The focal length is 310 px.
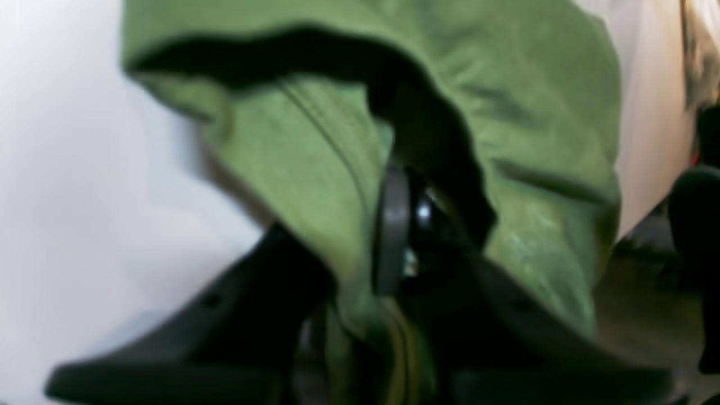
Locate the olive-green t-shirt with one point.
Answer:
(506, 112)

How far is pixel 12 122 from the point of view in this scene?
0.214 ft
